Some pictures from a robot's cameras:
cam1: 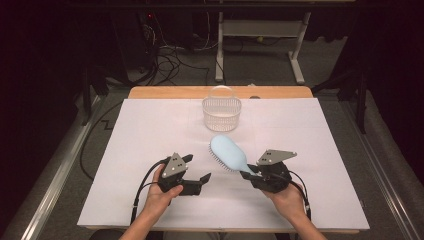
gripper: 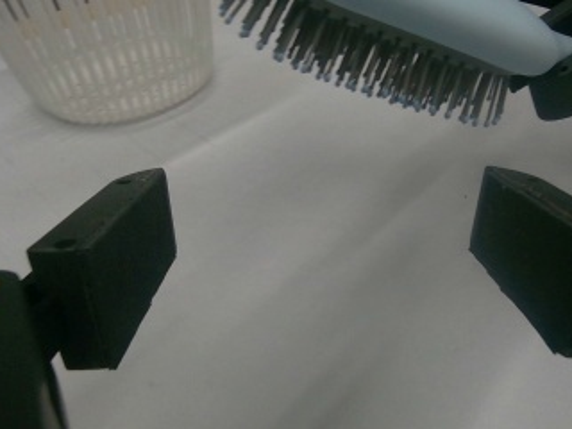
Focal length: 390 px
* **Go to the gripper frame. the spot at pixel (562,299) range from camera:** 7.1 cm
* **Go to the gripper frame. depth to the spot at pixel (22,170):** 22.6 cm
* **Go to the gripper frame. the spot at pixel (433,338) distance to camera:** 15.9 cm
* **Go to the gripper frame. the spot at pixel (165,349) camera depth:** 15.6 cm
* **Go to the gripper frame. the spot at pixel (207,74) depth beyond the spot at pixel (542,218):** 20.9 cm
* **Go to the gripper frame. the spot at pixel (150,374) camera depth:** 15.0 cm
